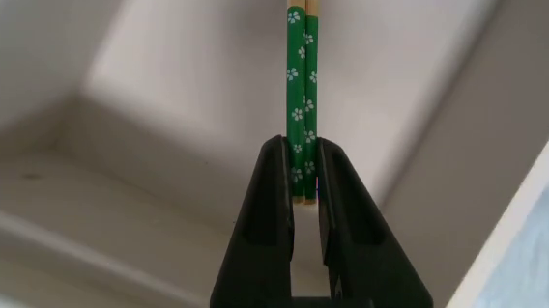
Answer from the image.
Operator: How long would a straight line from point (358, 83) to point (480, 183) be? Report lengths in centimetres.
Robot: The distance is about 14.3 cm.
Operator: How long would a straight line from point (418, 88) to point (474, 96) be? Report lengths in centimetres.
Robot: The distance is about 5.3 cm.
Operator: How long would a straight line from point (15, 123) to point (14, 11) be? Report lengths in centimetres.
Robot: The distance is about 8.6 cm.
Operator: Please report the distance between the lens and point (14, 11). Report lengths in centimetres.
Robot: It's 18.1 cm away.
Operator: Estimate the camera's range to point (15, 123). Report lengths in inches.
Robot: It's 9.0 in away.
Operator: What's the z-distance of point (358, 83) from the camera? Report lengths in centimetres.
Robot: About 31.4 cm.
